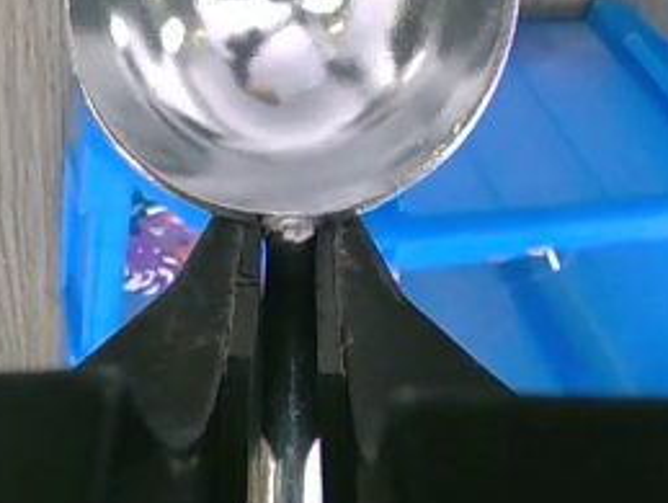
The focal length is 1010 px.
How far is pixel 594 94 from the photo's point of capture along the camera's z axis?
339 mm

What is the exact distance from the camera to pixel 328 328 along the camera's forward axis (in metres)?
0.097

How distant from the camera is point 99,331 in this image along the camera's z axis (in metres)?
0.343

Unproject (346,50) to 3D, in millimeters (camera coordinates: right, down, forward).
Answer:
(2, -24, 118)

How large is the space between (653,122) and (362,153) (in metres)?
0.237

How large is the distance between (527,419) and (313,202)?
8.4cm

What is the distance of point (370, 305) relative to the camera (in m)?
0.103

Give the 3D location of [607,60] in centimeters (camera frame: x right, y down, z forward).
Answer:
(9.7, -6.8, 35.6)

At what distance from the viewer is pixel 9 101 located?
12.93 inches

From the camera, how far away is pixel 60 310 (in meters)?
0.418

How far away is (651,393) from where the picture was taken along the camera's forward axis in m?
0.419

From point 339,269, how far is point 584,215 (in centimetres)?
18.7

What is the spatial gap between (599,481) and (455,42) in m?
0.091

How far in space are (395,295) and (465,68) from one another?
0.031 meters

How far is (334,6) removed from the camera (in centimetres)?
11.7

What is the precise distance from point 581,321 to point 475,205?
7.33 inches

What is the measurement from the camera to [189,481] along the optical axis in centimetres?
6.8

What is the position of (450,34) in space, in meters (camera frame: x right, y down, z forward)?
(0.014, -0.026, 0.119)
